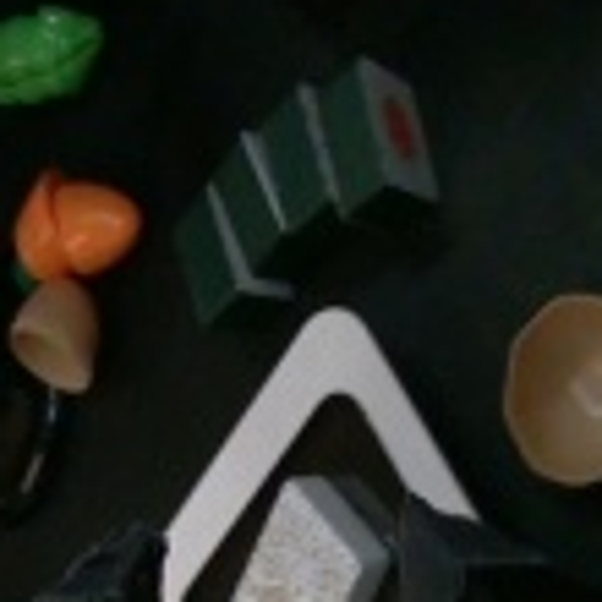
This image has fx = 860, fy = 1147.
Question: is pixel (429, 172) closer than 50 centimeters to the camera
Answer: yes

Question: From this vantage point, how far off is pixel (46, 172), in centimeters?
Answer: about 41.6 centimeters

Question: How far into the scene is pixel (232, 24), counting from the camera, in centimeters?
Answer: about 39.1 centimeters

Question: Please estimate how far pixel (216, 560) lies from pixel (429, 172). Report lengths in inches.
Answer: about 5.5 inches

